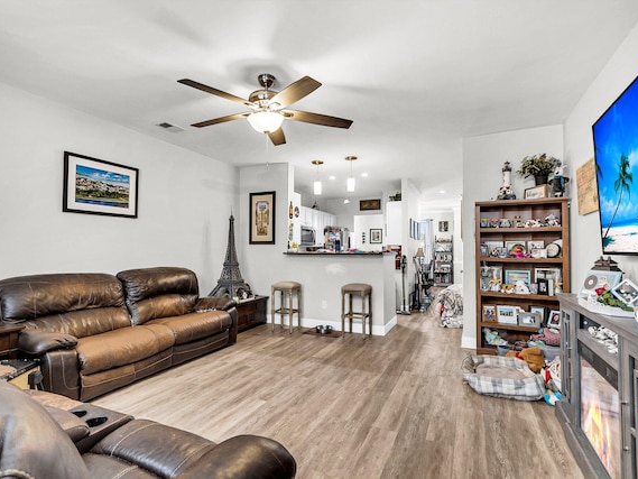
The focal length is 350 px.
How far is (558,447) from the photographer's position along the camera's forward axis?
2201 mm

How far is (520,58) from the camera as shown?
2604 millimetres

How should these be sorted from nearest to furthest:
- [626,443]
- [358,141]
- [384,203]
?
[626,443] → [358,141] → [384,203]

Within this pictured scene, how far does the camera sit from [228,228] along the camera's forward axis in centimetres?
578

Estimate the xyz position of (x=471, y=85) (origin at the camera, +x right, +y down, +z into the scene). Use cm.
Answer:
(130, -131, 300)

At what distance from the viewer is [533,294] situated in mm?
3853

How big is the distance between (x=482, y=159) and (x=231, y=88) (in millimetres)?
3041

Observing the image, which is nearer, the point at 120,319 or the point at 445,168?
the point at 120,319

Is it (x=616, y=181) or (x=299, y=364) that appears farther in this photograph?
(x=299, y=364)

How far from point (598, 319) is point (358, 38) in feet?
7.06

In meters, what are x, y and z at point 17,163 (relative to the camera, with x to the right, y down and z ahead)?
(-2.71, -0.68, 3.04)

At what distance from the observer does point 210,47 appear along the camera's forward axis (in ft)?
7.96

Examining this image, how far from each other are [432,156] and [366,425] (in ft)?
13.1

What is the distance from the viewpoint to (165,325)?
348 cm

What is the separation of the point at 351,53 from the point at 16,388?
8.51ft

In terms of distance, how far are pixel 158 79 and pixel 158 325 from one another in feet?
7.59

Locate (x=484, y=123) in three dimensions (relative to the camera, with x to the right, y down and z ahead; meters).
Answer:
(1.83, -1.28, 3.89)

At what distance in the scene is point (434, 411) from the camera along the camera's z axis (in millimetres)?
2664

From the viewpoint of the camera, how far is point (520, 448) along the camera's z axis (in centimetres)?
219

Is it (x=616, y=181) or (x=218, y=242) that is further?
(x=218, y=242)

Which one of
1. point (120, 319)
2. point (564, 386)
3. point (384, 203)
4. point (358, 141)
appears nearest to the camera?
point (564, 386)

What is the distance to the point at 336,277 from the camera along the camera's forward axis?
5330 millimetres

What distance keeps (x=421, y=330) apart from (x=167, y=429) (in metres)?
4.51
